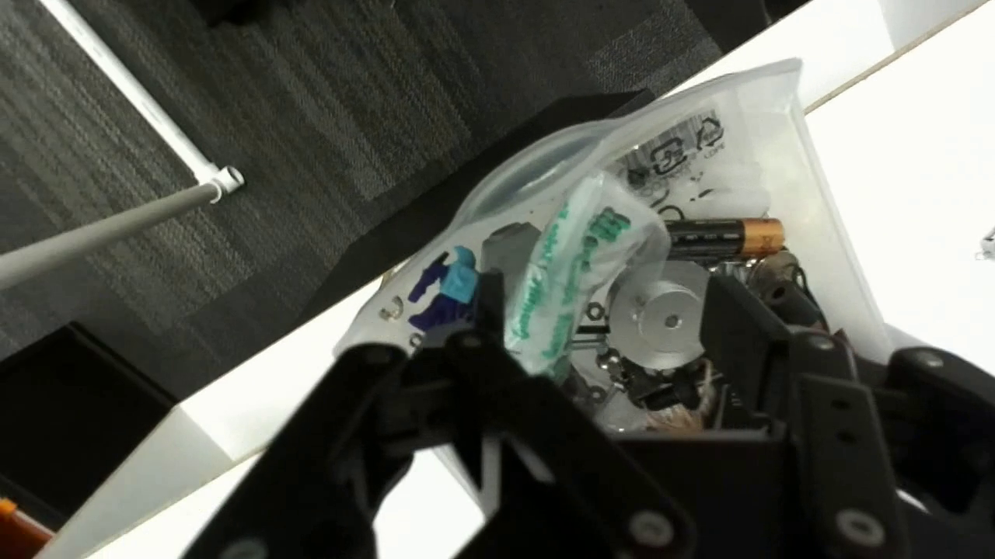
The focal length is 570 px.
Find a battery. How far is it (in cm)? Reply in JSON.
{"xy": [713, 239], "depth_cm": 20.2}
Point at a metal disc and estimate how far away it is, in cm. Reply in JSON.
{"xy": [654, 300], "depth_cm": 20.6}
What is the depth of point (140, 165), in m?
1.087
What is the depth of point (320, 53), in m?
1.073
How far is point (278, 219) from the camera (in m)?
1.151
